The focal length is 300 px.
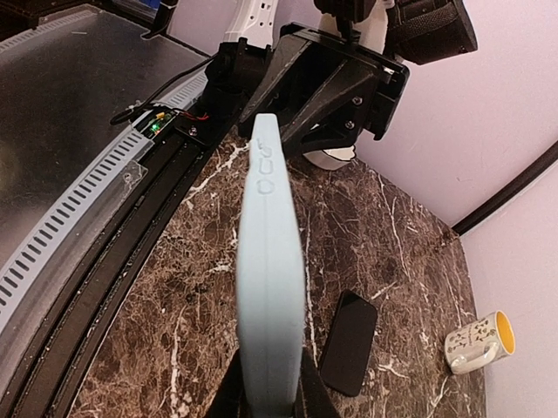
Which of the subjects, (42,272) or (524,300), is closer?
(42,272)

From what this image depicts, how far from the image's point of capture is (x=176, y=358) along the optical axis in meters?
0.260

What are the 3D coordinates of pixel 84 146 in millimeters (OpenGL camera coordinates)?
(-247, 84, -338)

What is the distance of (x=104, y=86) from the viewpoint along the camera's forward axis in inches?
16.37

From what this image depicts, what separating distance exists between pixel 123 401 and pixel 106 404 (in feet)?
0.053

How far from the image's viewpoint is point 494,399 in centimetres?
43.3

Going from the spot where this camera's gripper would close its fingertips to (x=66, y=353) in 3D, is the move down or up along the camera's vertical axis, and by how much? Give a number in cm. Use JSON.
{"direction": "down", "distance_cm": 8.0}

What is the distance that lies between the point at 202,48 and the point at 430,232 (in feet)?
2.363

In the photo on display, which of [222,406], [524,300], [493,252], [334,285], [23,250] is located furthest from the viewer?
[493,252]

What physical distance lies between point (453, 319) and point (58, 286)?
0.679m

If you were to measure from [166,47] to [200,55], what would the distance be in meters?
0.085

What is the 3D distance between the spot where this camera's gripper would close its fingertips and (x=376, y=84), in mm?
163

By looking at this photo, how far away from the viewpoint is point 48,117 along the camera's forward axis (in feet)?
1.075

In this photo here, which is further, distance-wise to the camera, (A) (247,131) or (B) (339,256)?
(B) (339,256)

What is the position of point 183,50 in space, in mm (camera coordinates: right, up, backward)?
(-201, 369, -603)

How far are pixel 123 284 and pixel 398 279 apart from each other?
44.5 centimetres

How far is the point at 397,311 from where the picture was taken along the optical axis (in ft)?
1.481

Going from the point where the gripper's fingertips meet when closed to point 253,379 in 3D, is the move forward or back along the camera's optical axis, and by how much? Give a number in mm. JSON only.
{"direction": "back", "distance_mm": 40}

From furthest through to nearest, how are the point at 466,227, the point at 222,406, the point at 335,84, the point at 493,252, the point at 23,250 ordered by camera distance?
the point at 466,227, the point at 493,252, the point at 23,250, the point at 335,84, the point at 222,406

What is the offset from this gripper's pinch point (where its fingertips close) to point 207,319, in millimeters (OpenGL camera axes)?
(-68, -65, -207)

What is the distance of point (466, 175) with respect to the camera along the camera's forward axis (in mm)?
699

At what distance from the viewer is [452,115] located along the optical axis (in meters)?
0.603

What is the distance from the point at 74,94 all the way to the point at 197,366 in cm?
42.6

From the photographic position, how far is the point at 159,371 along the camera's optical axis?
24.4cm

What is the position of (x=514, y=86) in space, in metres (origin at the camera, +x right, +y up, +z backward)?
(0.585, 0.295, -0.506)

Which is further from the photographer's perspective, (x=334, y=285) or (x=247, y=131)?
(x=334, y=285)

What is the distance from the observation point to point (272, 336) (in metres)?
0.048
